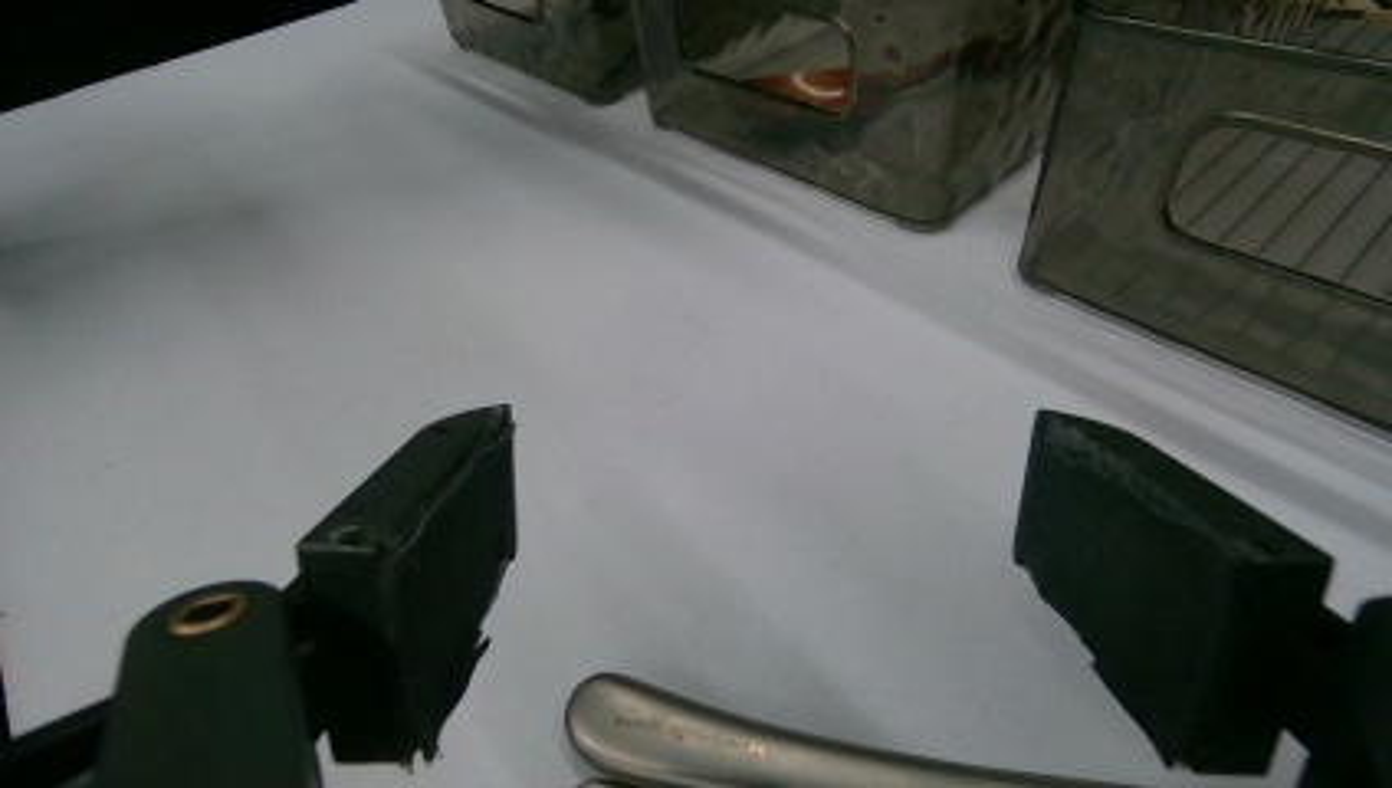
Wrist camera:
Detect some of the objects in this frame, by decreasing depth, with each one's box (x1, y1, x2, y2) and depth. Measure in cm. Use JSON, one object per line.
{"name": "transparent gray plastic bin", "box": [1021, 0, 1392, 430], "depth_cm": 23.3}
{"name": "transparent gray plastic bin", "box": [634, 0, 1070, 230], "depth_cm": 21.5}

